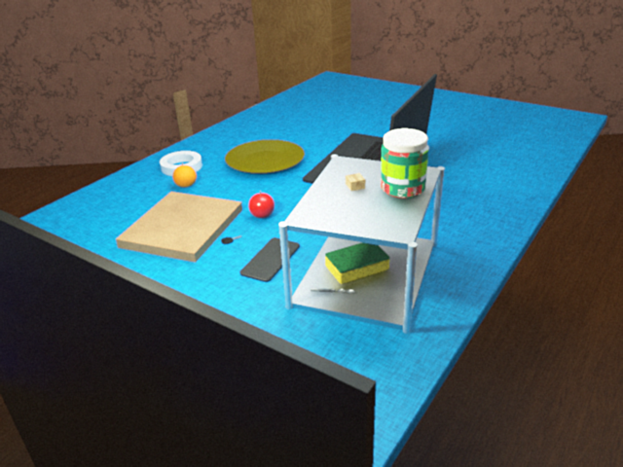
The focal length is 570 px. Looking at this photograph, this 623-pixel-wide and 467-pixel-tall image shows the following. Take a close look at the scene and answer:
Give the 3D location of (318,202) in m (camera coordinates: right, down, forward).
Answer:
(0.013, -0.056, 1.034)

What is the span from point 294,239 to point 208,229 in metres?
0.20

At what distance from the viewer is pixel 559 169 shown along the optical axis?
1.52 m

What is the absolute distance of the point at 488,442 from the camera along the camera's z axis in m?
1.89

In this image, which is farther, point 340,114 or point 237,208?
point 340,114

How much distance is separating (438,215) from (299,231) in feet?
1.18

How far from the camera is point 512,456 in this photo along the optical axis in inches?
72.57

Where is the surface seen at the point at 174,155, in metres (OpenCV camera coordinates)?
(-0.395, -0.226, 1.632)

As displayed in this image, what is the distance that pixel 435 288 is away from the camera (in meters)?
1.10

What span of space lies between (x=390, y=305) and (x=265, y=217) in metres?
0.43

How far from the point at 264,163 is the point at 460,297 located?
74.6 cm

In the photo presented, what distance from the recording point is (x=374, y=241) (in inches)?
36.59

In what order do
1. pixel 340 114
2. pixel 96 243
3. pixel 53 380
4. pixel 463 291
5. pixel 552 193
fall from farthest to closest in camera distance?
pixel 340 114, pixel 552 193, pixel 96 243, pixel 53 380, pixel 463 291

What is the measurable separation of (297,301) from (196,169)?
672 millimetres

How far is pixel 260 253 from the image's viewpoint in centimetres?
121.6

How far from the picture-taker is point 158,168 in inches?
63.57

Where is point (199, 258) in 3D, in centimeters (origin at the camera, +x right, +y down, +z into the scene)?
(-24.3, 5.4, 121.9)

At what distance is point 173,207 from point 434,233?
621 millimetres

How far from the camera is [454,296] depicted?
108.2cm

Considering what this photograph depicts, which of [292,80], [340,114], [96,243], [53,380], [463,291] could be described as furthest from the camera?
[292,80]

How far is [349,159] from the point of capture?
1188 mm

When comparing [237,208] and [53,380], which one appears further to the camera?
[237,208]
